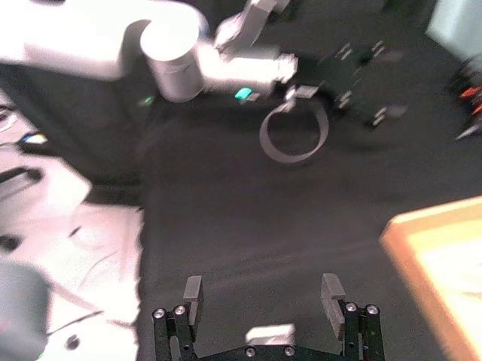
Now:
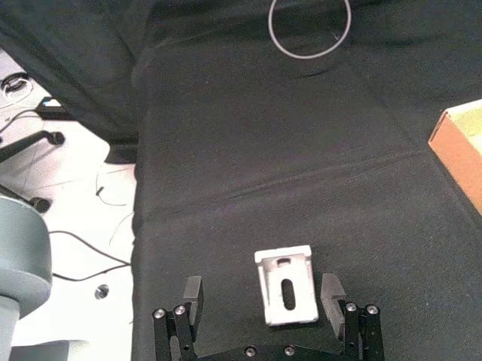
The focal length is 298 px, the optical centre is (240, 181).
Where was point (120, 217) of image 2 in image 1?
[94, 260]
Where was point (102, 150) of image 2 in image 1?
[81, 188]
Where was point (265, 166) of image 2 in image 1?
[253, 247]
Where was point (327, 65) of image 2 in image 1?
[305, 160]
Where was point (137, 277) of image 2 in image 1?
[140, 342]
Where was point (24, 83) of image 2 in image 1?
[6, 116]
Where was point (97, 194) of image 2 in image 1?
[71, 235]
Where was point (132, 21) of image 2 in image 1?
[132, 82]
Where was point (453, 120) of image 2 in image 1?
[399, 224]
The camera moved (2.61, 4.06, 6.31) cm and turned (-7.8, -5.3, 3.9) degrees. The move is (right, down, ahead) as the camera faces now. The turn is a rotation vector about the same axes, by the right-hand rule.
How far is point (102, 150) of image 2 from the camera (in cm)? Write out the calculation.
Same point in image 1: (81, 188)
Lens distortion: small
Without the rotation = (81, 188) rotated by (7.8, 5.3, -3.9) degrees = (114, 157)
Parallax in x = 114 - 102 = 12 px
Pixels from centre = 114 - 240 = -126 px
Depth = (focal length · move right - pixels from centre · move ahead) / parallax = (298 · 2.61 - (-126) · 6.31) / 12 = (777.78 - (-795.06)) / 12 = 1572.84 / 12 = 131.1 cm
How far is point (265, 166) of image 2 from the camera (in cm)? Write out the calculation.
Same point in image 1: (253, 247)
Lens distortion: small
Without the rotation = (253, 247) rotated by (7.8, 5.3, -3.9) degrees = (283, 204)
Parallax in y = 204 - 166 = 38 px
Pixels from centre = 204 - 181 = 23 px
Depth = (focal length · move down - pixels from centre · move ahead) / parallax = (298 · 4.06 - 23 · 6.31) / 38 = (1209.88 - 145.13) / 38 = 1064.75 / 38 = 28.0 cm
